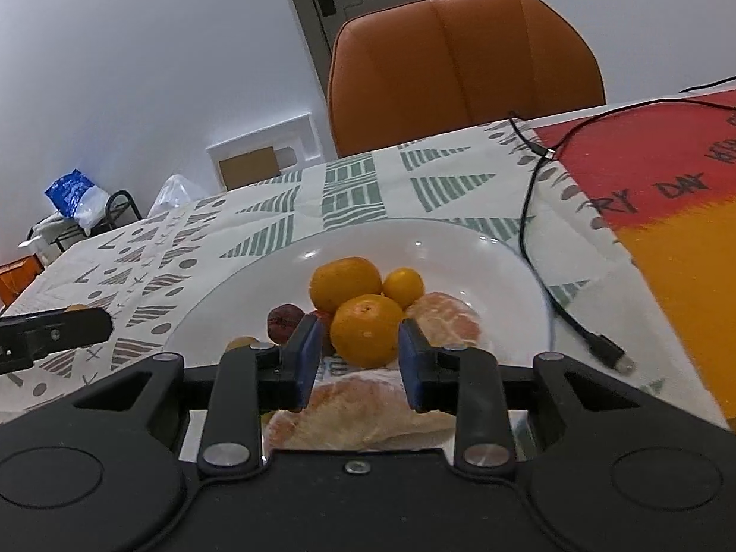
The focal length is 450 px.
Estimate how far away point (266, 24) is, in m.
1.54
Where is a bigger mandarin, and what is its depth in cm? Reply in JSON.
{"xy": [345, 283], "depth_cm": 24.3}
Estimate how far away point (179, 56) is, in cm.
159.9
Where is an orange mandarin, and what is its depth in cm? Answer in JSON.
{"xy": [366, 328], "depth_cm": 21.4}
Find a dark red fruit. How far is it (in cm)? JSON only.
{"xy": [282, 322], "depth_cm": 24.8}
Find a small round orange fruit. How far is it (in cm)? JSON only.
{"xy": [403, 286], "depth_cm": 24.6}
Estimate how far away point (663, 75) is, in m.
0.83
